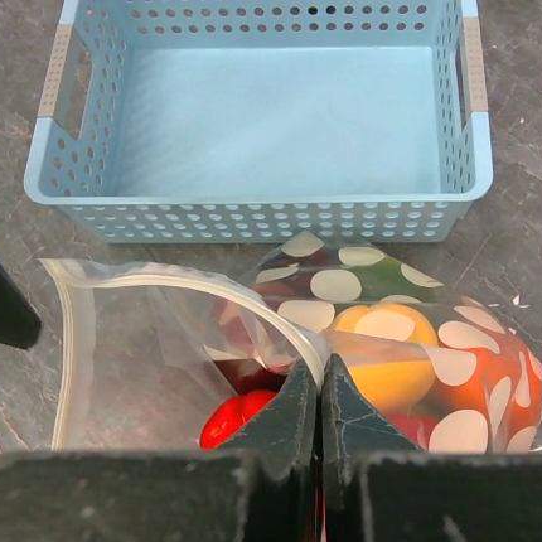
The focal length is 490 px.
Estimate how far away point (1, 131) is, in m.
0.424
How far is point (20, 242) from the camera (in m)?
0.390
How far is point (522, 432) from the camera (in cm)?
24.9
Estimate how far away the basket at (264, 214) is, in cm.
31.7
